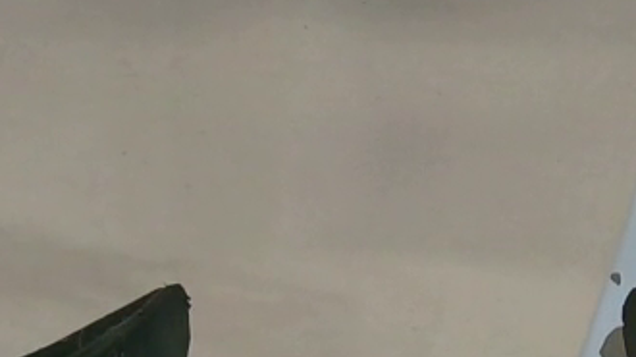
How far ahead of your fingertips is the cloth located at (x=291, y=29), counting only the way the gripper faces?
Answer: 3.8 inches
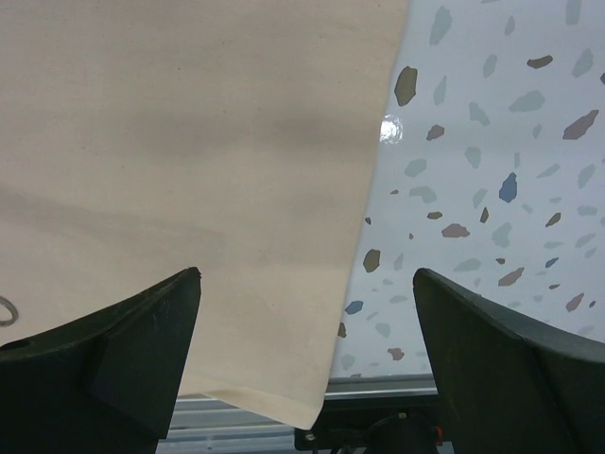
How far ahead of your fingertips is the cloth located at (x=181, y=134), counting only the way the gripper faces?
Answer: 3.5 inches
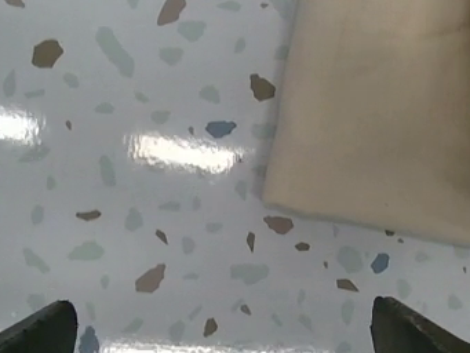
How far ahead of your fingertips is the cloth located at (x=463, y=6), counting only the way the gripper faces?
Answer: 10.0 inches
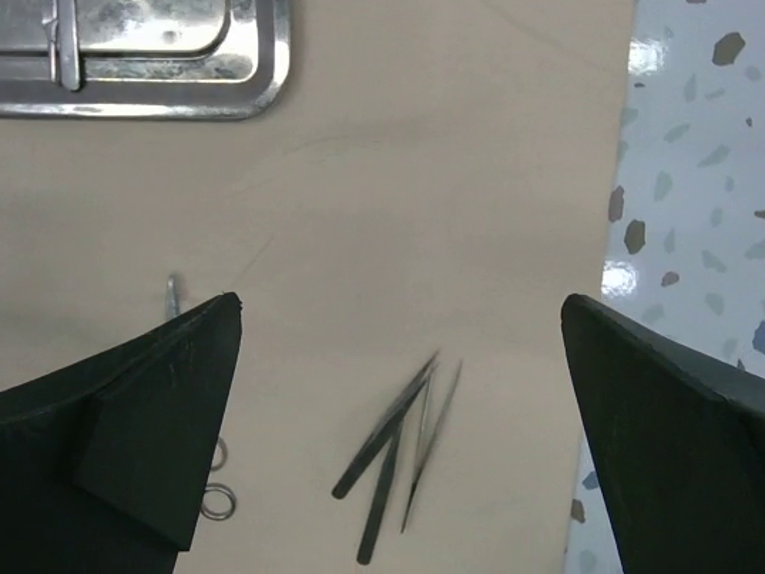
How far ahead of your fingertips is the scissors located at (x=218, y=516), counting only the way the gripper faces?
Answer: 0.7 inches
